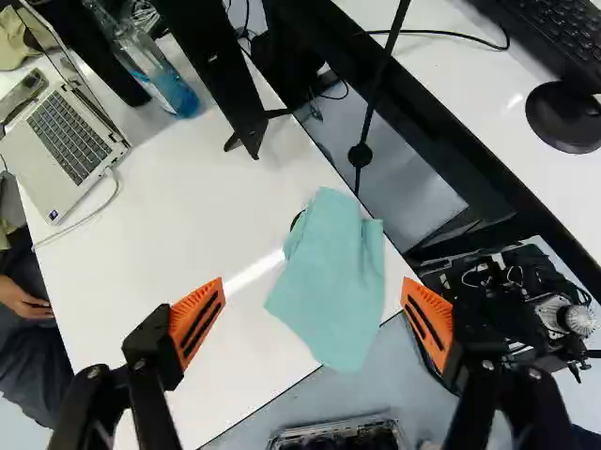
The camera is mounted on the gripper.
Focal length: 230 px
Using the wrist camera's axes, express the position of the bottle at (136, 51) relative to the laptop at (61, 147) as left/right, up/down and forward/back distances. Round it.
Answer:
Right: 26 centimetres, up: 11 centimetres and back: 12 centimetres
Hey, how would you shift the green towel at (326, 295) so it ends up where the laptop at (61, 147) is? Use the camera's left/right, up/down and forward/back. Round it.
Answer:
Left: 57 centimetres, up: 29 centimetres and forward: 11 centimetres
Is the width of the green towel at (326, 295) smaller than 10 centimetres?
Answer:
No
